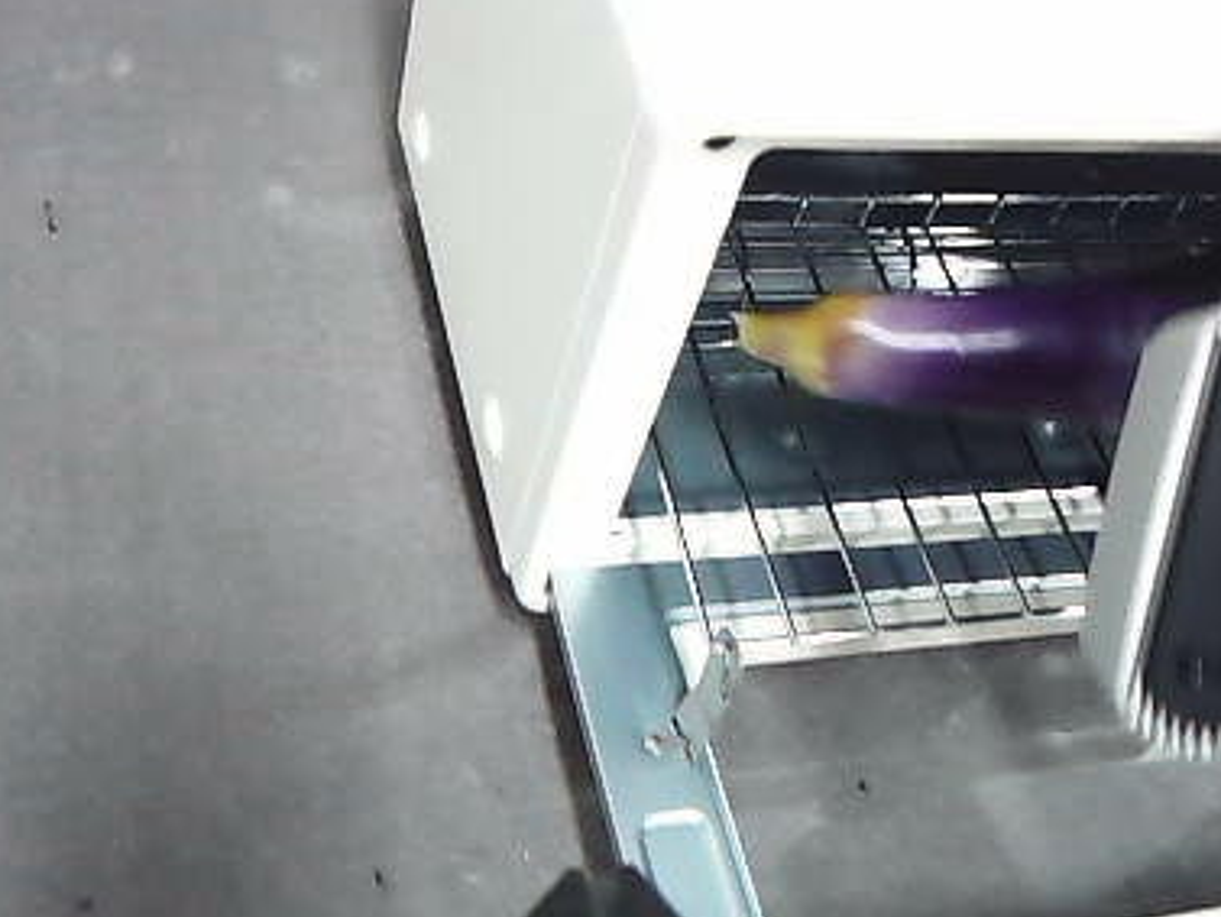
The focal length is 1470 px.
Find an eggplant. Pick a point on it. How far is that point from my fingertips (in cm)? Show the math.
Where the fingertips would meet: pixel (616, 909), depth: about 12.3 cm
Eggplant: pixel (1002, 358), depth: about 33.9 cm
Ahead = object depth - fingertip depth = 33.9 - 12.3 = 21.6 cm
Right of the fingertips: about 9.0 cm
Down from the fingertips: about -7.5 cm
Total distance = sqrt(ahead^2 + right^2 + down^2) = sqrt(21.6^2 + 9.0^2 + (-7.5)^2) = 24.6 cm
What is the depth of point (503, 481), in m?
0.418
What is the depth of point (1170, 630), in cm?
24.1
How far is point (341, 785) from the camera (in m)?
0.410
